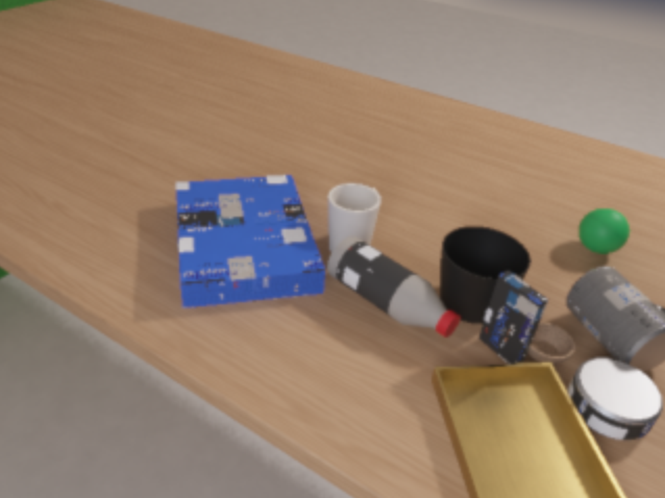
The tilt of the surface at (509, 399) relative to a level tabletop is 0 deg.
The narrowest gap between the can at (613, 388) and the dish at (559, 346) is 0.7 inches.
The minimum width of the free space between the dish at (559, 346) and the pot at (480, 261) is 1.3 inches.
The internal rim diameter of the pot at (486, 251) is 4.1 inches.
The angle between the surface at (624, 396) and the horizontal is 0 deg.
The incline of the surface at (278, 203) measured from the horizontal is 0 deg.
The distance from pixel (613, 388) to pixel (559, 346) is 3.6 inches.
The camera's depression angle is 38 deg.
